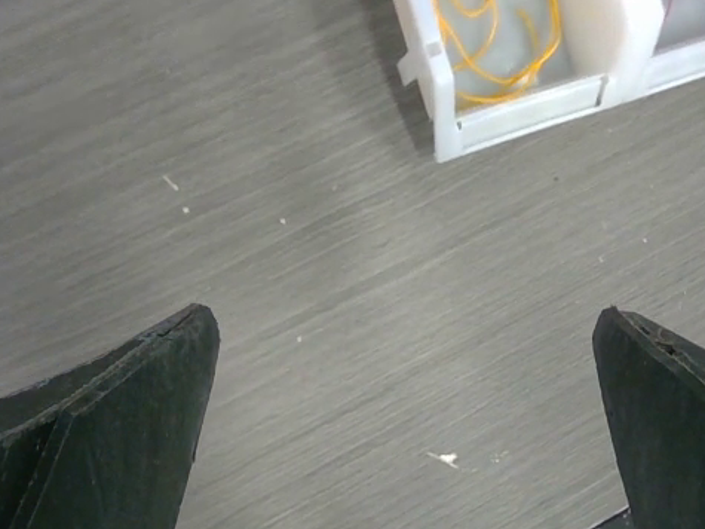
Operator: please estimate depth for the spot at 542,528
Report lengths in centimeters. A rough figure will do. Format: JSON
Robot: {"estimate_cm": 44}
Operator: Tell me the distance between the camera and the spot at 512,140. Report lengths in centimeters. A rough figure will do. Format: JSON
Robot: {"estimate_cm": 40}
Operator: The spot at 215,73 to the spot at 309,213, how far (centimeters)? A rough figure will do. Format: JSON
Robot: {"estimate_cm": 10}
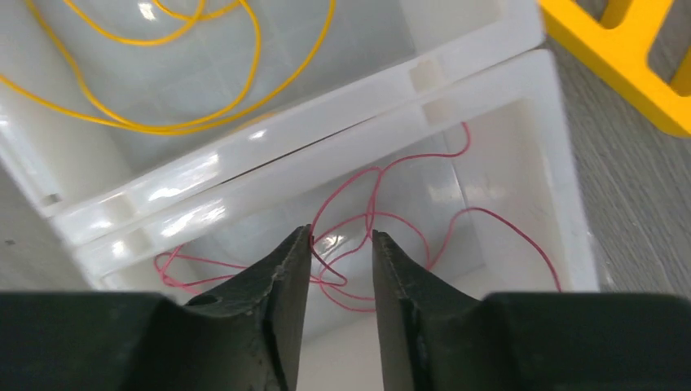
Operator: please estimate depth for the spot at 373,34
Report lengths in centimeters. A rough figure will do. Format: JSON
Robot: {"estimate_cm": 16}
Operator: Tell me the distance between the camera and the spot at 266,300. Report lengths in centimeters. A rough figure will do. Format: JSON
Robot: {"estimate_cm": 8}
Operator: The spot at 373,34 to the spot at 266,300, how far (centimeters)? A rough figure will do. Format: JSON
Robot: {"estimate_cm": 13}
